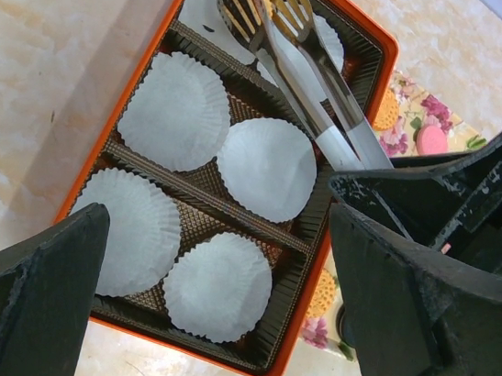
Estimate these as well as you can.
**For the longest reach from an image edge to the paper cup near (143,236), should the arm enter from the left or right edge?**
right

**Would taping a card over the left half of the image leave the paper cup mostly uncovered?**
no

